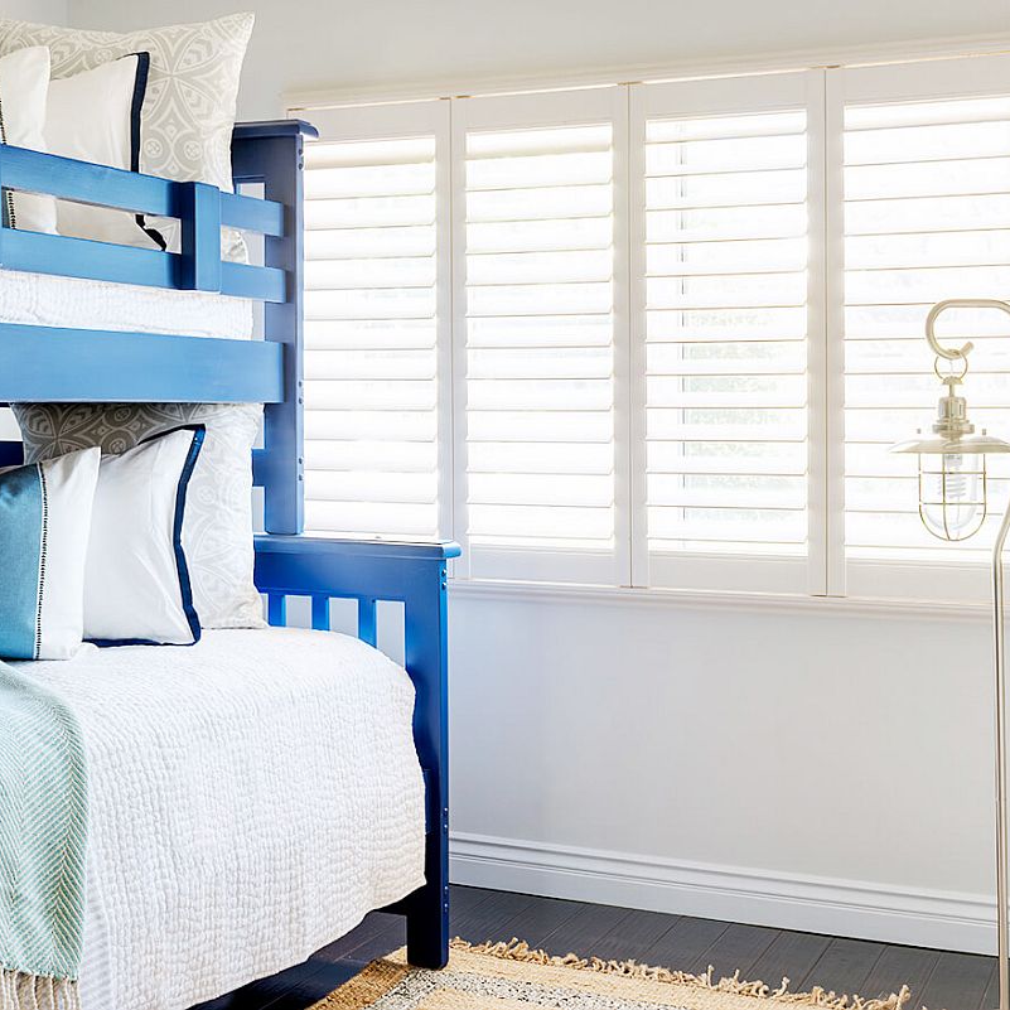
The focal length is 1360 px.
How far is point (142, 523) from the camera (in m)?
2.457
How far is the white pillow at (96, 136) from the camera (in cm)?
251.8
